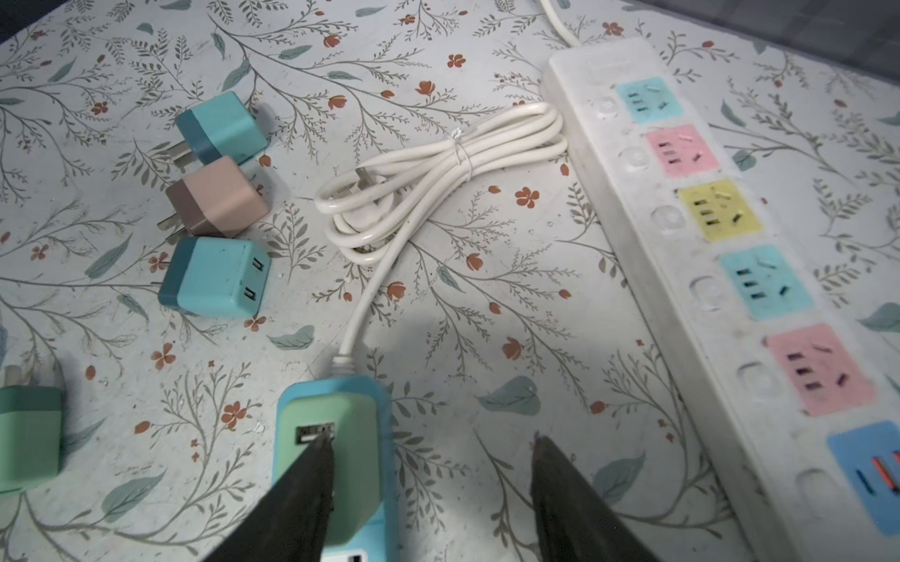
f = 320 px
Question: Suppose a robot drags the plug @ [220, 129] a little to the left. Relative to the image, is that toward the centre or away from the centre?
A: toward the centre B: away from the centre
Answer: B

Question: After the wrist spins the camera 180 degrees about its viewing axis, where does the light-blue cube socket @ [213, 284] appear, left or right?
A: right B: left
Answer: A

